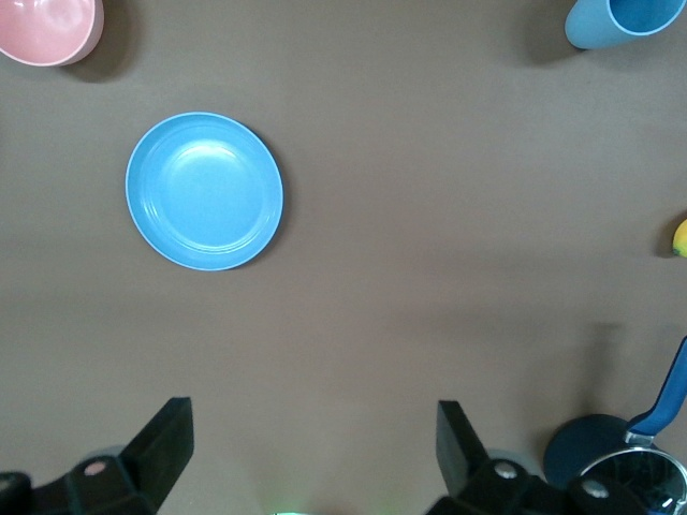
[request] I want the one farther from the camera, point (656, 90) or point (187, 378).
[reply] That would be point (187, 378).
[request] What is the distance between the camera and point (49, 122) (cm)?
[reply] Close to 52.1 centimetres.
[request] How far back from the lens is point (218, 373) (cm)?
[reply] That's 60.4 centimetres.
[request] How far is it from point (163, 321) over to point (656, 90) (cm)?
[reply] About 71.1 centimetres apart.
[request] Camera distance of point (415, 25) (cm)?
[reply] It's 49.3 centimetres away.
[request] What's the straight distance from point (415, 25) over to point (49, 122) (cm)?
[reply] Around 47.2 centimetres.
